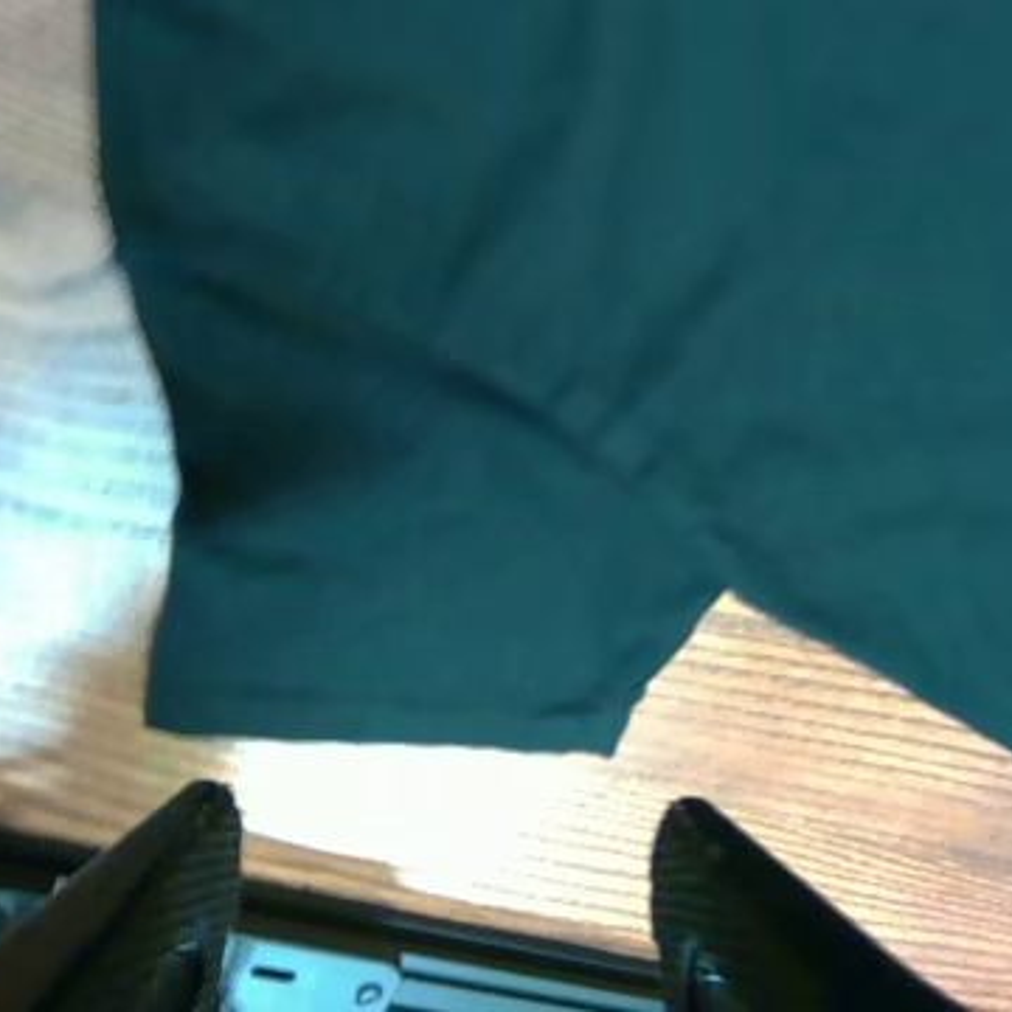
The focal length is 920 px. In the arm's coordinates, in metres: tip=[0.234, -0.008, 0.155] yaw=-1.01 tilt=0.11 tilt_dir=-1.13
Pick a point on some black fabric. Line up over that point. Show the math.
Black fabric: pixel (808, 305)
Where the gripper would land: (381, 353)
Gap right in the image ≈ 0.118 m
Gap up in the image ≈ 0.011 m
Image right, in the arm's axes = (cos(yaw), sin(yaw)) = (cos(-1.01), sin(-1.01)) = (0.532, -0.847)
Image up, in the arm's axes = (-sin(yaw), cos(yaw)) = (0.847, 0.532)
Move = gap right × image right + gap up × image up = 0.118 × (0.532, -0.847) + 0.011 × (0.847, 0.532) = (0.072, -0.094) m
Target = tip + move = (0.234, -0.008) + (0.072, -0.094) = (0.306, -0.102) m
Length of the move = √(0.072² + (-0.094)²) = 0.118 m
Lined up already (within 0.02 m)? 0.118 ≥ 0.02, so no
